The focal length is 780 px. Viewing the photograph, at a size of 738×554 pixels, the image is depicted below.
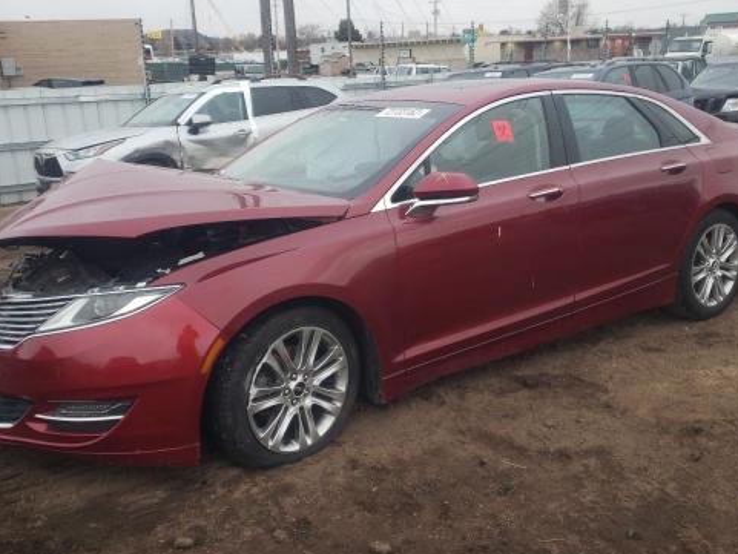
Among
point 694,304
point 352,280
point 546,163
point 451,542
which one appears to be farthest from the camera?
point 694,304

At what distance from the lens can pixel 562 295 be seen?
4.24 metres

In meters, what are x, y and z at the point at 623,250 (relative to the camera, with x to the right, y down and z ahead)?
(1.46, -0.15, 4.48)

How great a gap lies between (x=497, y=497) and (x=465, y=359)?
36.2 inches

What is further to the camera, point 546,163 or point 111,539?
point 546,163

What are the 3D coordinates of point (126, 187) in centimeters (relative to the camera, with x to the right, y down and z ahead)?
(-114, -42, 366)

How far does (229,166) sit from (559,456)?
2413mm

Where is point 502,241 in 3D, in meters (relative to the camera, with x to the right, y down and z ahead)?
(0.67, -0.18, 3.89)

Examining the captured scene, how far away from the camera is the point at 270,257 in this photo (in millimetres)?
3215

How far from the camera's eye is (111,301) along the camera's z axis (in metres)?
3.01

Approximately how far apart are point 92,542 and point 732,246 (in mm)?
4281

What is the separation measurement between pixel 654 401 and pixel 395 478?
1519mm

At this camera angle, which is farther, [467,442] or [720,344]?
[720,344]

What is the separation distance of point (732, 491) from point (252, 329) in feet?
6.65

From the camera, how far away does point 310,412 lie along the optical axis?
11.3 ft

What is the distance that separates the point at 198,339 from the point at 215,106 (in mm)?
8188

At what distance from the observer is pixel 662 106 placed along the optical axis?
4934mm

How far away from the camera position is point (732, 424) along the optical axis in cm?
369

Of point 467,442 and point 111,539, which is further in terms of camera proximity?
point 467,442

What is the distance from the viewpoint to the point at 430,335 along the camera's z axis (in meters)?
3.72

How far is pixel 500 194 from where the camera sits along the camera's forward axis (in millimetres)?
3944

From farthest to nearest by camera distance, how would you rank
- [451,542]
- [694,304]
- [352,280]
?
[694,304] > [352,280] > [451,542]

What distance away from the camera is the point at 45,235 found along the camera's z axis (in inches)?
126
